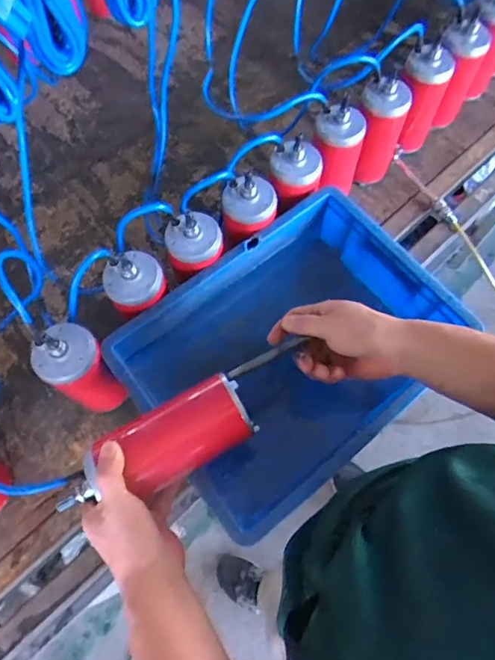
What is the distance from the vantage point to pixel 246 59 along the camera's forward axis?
1.001 m

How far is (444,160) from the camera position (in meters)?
0.858

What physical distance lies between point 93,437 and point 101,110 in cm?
65.4

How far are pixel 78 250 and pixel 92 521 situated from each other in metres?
0.488

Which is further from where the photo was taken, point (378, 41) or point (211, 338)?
point (378, 41)

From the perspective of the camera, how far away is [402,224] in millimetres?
812

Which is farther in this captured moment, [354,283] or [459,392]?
[354,283]

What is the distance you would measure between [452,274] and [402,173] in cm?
87.9

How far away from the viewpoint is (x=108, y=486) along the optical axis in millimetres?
439

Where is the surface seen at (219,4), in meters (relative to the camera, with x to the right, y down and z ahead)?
(-0.065, -0.746, 1.036)

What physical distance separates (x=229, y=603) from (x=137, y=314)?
1036 mm

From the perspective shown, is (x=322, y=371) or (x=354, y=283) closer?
(x=322, y=371)

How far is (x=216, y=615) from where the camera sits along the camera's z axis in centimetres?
129.4

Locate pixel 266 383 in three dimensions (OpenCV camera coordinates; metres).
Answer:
(0.028, 0.080, 0.712)

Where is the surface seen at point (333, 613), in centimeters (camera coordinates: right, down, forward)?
(7.1, 23.3, 39.4)

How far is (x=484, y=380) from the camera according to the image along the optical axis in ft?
1.535

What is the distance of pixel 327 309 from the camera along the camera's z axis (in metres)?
0.519

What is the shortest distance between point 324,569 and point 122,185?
70.8cm

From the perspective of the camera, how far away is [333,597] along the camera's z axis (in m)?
0.403

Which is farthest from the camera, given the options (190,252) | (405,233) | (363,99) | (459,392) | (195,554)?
(195,554)

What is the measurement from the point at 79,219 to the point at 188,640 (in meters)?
0.679

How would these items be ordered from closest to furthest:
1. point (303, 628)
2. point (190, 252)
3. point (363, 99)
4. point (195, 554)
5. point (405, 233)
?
1. point (303, 628)
2. point (190, 252)
3. point (363, 99)
4. point (405, 233)
5. point (195, 554)

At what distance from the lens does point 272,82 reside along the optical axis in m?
0.948
